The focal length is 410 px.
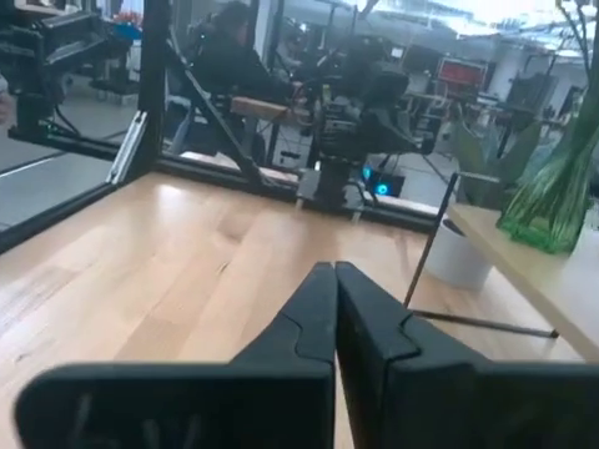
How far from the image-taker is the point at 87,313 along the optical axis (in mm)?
377

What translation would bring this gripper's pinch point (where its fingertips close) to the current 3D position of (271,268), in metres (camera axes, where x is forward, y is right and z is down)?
(0.415, -0.046, 0.039)

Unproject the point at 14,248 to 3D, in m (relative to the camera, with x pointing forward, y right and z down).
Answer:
(0.450, -0.321, 0.027)

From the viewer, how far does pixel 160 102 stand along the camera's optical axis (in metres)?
0.729

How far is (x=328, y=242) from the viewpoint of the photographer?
0.639 m

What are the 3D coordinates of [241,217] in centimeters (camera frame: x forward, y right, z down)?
(65.7, -9.4, -1.1)

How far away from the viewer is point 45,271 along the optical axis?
1.384ft

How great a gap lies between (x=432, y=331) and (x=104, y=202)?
62.3 cm

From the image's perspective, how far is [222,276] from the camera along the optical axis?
484 mm

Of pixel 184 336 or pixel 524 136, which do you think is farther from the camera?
pixel 524 136

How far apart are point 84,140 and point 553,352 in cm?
86.1

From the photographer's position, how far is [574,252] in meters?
0.364

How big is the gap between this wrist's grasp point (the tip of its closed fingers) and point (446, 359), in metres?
0.051

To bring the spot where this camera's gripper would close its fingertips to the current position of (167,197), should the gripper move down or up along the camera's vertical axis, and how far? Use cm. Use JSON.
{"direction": "up", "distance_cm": 6.3}

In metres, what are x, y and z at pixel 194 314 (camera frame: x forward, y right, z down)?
(0.407, -0.106, 0.091)

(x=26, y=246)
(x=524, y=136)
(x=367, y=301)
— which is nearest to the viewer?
(x=367, y=301)

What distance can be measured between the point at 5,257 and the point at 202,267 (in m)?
0.210

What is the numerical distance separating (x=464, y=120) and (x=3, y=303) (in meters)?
0.550

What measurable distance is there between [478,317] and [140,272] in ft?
1.367

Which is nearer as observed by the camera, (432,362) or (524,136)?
(432,362)

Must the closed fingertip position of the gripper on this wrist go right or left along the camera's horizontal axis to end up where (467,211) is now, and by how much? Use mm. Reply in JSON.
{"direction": "right", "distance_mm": 163}

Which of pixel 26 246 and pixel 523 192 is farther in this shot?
pixel 26 246

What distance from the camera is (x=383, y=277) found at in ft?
1.855

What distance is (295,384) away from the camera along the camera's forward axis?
0.033 m

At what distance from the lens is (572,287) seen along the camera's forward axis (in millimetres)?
290

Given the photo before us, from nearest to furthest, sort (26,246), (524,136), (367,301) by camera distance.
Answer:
(367,301) → (26,246) → (524,136)

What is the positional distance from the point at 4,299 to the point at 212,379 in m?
0.432
